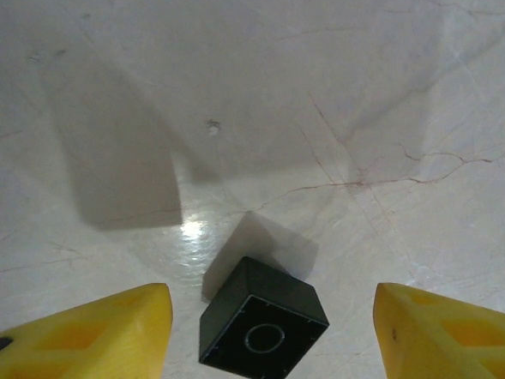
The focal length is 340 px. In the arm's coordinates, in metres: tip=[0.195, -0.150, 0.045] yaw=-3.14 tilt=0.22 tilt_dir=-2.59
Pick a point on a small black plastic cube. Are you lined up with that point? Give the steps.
Small black plastic cube: at (263, 319)
Where the gripper would land: (259, 257)
Offset right in the picture ≈ -0.001 m
Offset up in the picture ≈ -0.014 m
Picture right, in the arm's axes = (cos(yaw), sin(yaw)) = (cos(-3.14), sin(-3.14)) = (-1.000, -0.002)
Picture up, in the arm's axes = (-sin(yaw), cos(yaw)) = (0.002, -1.000)
Move = offset right × picture right + offset up × picture up = -0.001 × (-1.000, -0.002) + (-0.014) × (0.002, -1.000) = (0.001, 0.014) m
New position = tip + move = (0.195, -0.150) + (0.001, 0.014) = (0.196, -0.136) m
Distance to move = √(0.001² + 0.014²) = 0.014 m
Lined up (within 0.02 m)? 0.014 < 0.02, so yes
